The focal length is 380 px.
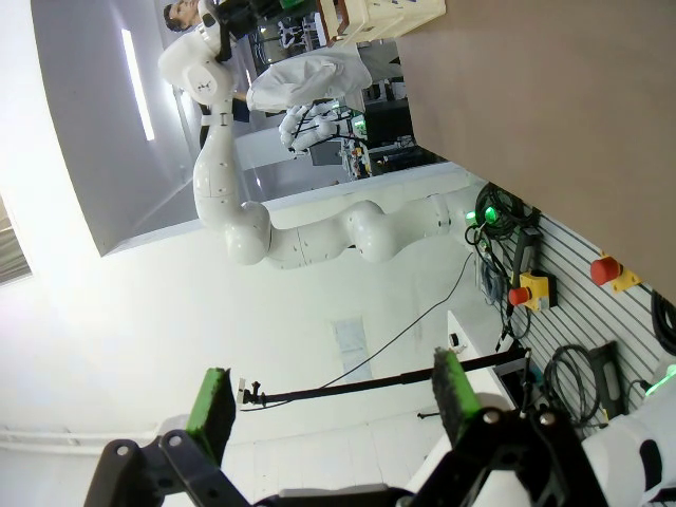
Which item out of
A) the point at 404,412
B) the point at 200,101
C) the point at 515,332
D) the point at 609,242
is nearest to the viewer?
the point at 609,242

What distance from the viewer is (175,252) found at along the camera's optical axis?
200.5 centimetres

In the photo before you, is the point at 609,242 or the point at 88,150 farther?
the point at 88,150

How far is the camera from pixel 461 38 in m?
0.596

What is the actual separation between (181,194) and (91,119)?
4.337 ft

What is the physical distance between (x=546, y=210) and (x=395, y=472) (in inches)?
95.94

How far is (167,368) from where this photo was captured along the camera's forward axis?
2330mm

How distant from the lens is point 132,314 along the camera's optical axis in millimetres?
2148

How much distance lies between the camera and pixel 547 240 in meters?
0.754

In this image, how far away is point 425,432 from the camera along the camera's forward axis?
2.611 metres

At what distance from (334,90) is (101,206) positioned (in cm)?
161.7

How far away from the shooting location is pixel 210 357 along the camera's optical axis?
2307 millimetres

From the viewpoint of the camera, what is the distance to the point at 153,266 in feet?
6.654

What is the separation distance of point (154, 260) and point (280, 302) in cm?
78.2

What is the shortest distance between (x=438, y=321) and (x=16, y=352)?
331.1 centimetres

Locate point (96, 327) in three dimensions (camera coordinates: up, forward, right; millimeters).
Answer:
(-455, 2180, -1638)

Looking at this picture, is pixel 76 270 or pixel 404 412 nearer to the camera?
pixel 76 270

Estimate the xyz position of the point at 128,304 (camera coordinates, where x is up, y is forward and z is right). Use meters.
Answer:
(-0.275, 2.118, -1.316)

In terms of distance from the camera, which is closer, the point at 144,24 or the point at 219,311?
the point at 219,311

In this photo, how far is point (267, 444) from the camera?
9.129ft

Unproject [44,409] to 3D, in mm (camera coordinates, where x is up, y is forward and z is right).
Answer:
(-1360, 2523, -2685)

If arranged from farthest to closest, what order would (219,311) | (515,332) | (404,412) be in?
(404,412) → (219,311) → (515,332)

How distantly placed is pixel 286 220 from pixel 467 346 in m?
1.028
